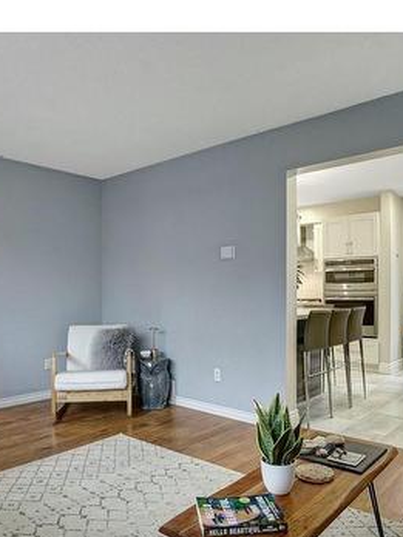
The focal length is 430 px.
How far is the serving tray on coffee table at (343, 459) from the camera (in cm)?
181.7
